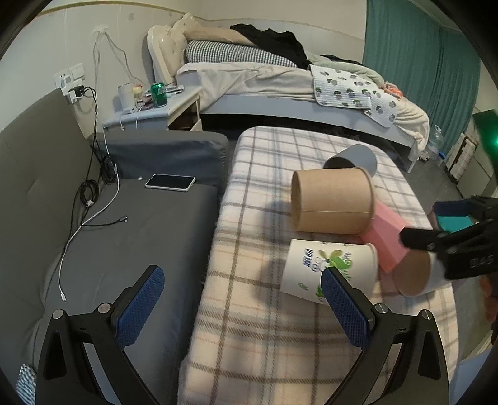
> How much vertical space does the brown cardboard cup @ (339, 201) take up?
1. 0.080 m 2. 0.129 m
1
